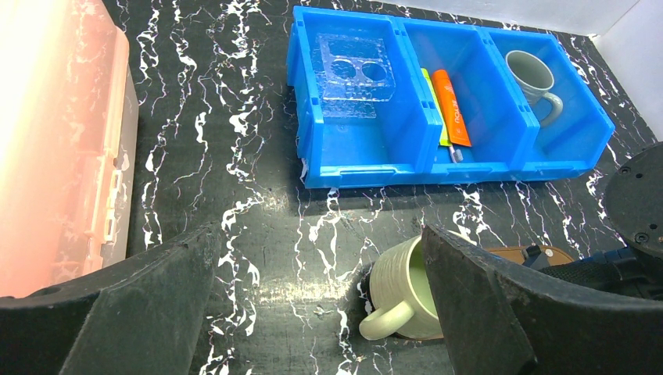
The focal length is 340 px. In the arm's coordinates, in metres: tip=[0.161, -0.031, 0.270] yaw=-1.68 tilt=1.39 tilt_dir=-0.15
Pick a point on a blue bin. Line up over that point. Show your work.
Blue bin: pixel (360, 54)
Going straight down, the gripper lands at: (269, 319)
Offset right in the image: about 0.094 m
Offset up in the image: about 0.353 m
Image right, in the arm's axes = (cos(yaw), sin(yaw)) = (cos(-1.68), sin(-1.68)) = (-0.109, -0.994)
Image up, in the arm's axes = (-sin(yaw), cos(yaw)) = (0.994, -0.109)
Move = offset right * image right + offset up * image up = 0.094 * (-0.109, -0.994) + 0.353 * (0.994, -0.109) = (0.341, -0.132) m
New position = tip + move = (0.161, -0.031) + (0.341, -0.132) = (0.502, -0.163) m
Distance to move = sqrt(0.341^2 + (-0.132)^2) = 0.366 m
Lined up to begin with (within 0.02 m)? 0.366 >= 0.02, so no
